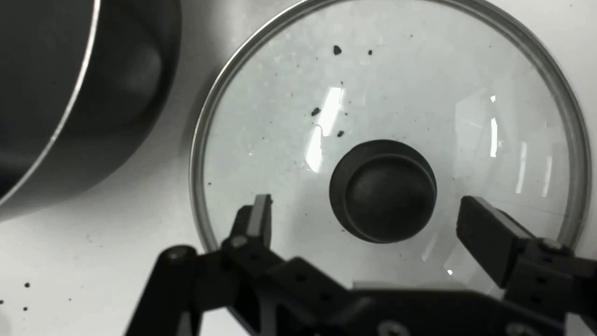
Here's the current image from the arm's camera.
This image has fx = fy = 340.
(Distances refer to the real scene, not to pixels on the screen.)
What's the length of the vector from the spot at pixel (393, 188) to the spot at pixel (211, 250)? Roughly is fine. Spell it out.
thirteen centimetres

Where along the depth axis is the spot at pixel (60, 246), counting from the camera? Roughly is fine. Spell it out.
twenty-seven centimetres

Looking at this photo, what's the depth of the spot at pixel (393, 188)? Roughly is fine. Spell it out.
twenty centimetres

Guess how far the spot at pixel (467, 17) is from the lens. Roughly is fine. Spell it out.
twenty-two centimetres

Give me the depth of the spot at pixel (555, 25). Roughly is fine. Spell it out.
twenty-one centimetres

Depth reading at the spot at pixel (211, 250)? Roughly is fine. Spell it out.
twenty-four centimetres

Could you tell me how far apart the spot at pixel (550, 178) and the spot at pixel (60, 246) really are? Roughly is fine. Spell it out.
thirty-six centimetres

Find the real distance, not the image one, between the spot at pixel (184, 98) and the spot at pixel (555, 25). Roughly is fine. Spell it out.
twenty-five centimetres

